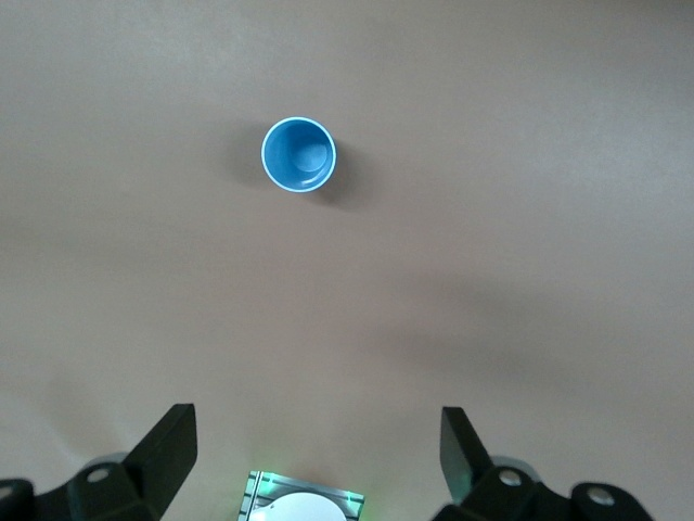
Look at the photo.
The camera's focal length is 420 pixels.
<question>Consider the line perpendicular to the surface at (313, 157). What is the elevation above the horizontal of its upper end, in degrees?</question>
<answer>approx. 88°</answer>
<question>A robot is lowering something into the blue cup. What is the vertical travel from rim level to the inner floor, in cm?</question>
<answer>approx. 9.8 cm</answer>
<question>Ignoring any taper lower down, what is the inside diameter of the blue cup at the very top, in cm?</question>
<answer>approx. 7.2 cm</answer>
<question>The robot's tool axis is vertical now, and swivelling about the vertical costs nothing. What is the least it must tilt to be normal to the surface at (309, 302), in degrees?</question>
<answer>approx. 0°</answer>
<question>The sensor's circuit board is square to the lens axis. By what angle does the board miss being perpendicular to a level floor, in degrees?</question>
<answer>approx. 75°</answer>
